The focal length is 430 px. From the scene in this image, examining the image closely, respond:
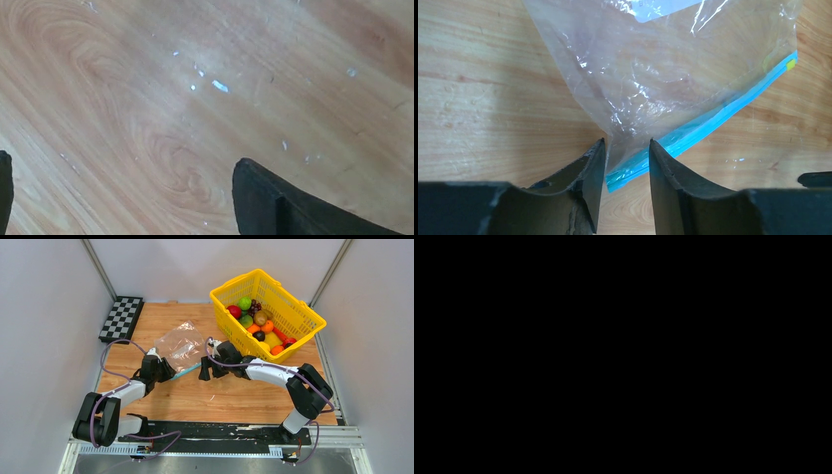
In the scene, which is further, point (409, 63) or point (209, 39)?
point (209, 39)

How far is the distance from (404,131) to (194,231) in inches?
4.11

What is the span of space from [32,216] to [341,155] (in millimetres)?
185

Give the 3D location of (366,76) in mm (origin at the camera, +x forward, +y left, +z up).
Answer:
(177, -61, 16)

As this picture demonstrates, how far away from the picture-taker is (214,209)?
211 millimetres

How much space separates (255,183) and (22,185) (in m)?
0.186

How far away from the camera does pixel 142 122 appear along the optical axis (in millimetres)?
216

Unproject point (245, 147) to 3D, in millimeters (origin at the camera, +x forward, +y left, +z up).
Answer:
(200, -16, -14)

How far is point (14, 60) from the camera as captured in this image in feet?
0.788

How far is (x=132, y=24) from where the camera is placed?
0.685ft

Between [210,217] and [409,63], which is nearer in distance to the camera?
[409,63]

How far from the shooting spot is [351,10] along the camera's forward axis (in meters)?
0.175

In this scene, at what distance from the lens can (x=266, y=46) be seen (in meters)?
0.188

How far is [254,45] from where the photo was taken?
7.48 inches

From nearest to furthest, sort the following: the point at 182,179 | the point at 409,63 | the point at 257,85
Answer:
the point at 409,63 < the point at 257,85 < the point at 182,179

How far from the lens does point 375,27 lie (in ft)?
0.568

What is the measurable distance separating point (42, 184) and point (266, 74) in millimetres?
151

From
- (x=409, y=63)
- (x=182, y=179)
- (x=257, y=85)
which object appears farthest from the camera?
(x=182, y=179)

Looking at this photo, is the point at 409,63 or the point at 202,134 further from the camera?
the point at 202,134

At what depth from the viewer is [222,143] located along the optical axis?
20.3 centimetres

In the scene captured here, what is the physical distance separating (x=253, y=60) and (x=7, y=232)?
0.648 ft

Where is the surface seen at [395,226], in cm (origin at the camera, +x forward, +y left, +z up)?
(18.4, -7.4, -4.3)
